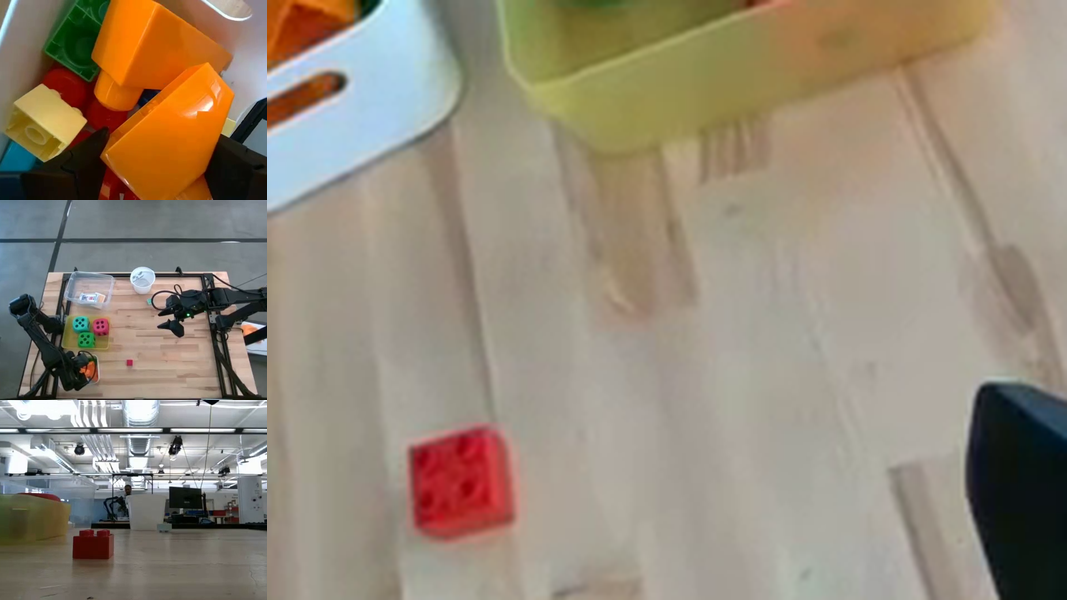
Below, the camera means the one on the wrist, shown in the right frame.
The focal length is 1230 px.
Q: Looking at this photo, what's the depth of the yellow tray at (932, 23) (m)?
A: 0.462 meters
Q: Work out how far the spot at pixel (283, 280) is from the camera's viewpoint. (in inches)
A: 20.6 inches
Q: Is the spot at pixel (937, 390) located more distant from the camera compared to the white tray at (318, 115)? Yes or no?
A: No
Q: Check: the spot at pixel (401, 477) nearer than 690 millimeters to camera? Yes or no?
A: Yes
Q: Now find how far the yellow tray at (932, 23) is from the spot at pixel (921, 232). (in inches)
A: 3.1 inches
